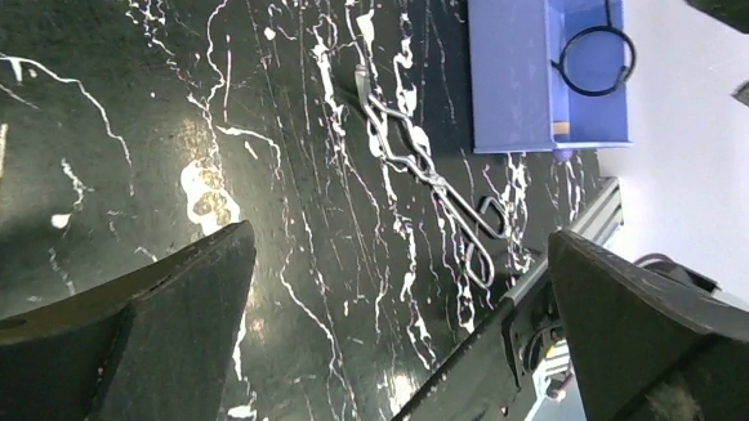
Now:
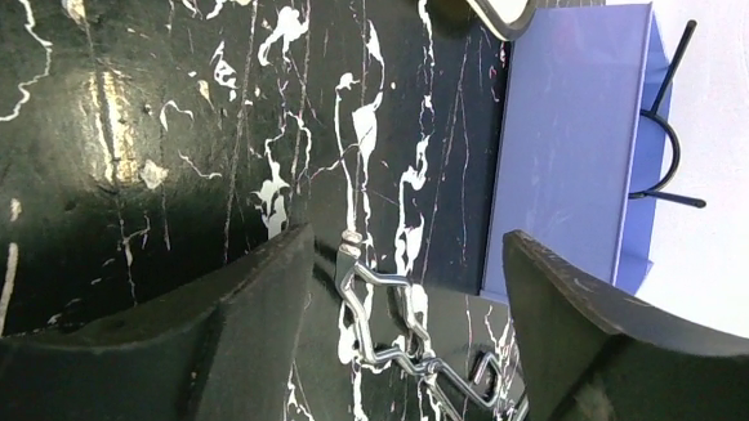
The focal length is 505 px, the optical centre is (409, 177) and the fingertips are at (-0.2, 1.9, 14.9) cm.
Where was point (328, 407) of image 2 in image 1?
[369, 177]
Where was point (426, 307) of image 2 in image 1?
[427, 143]
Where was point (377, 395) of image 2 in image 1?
[401, 187]
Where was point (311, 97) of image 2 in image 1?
[332, 8]
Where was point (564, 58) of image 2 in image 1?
out of view
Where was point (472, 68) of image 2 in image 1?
out of view
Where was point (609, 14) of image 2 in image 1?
out of view
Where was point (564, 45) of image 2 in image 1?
out of view
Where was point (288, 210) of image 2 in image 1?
[329, 61]
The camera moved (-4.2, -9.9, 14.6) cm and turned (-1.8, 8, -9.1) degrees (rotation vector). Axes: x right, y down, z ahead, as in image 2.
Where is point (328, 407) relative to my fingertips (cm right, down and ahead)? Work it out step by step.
In image 1: (369, 177)
Lens distortion: small
With the camera's turn undone = (369, 177) rotated by (1.8, -8, 9.1) degrees = (299, 149)
Disparity in y = 149 - 407 = -258 px
Pixels from centre = 149 - 177 = -28 px
Depth = (focal length * move down - pixels from centre * move ahead) / disparity = (505 * (-9.9) - (-28) * 14.6) / (-258) = (-4999.5 - (-408.8)) / (-258) = -4590.7 / (-258) = 17.8 cm
Right of the camera = (x - centre x) * depth / focal length = (328 - 409) * 17.8 / 505 = -2.9 cm
Down from the camera = (y - centre y) * depth / focal length = (407 - 177) * 17.8 / 505 = 8.1 cm
Offset = (right, down, depth) - fingertips = (-2.9, 8.1, 17.8) - (-0.2, 1.9, 14.9) = (-2.7, 6.2, 2.9) cm
Would closing now pinch that exact spot? no
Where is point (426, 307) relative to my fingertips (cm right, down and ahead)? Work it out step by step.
In image 1: (427, 143)
Lens distortion: small
With the camera's turn undone = (427, 143) rotated by (1.8, -8, 9.1) degrees = (363, 125)
Disparity in y = 125 - 307 = -182 px
Pixels from centre = 125 - 177 = -52 px
Depth = (focal length * move down - pixels from centre * move ahead) / disparity = (505 * (-9.9) - (-52) * 14.6) / (-182) = (-4999.5 - (-759.2)) / (-182) = -4240.3 / (-182) = 23.3 cm
Right of the camera = (x - centre x) * depth / focal length = (426 - 409) * 23.3 / 505 = 0.8 cm
Down from the camera = (y - centre y) * depth / focal length = (307 - 177) * 23.3 / 505 = 6.0 cm
Offset = (right, down, depth) - fingertips = (0.8, 6.0, 23.3) - (-0.2, 1.9, 14.9) = (1.0, 4.1, 8.4) cm
Would closing now pinch that exact spot? no
